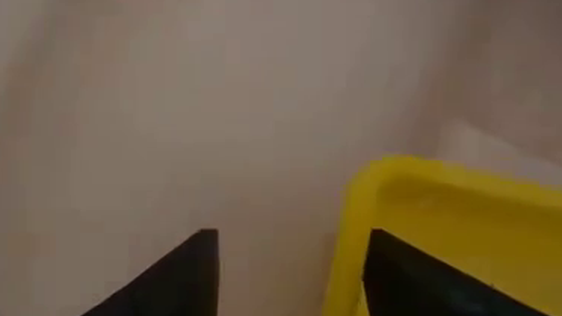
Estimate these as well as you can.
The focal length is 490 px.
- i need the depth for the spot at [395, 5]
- The depth is 180 millimeters.
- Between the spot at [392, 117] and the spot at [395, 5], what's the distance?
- Somewhere around 41 millimeters.
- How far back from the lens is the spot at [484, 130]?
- I'd estimate 175 millimeters.
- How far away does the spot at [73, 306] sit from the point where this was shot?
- It's 158 millimeters away.
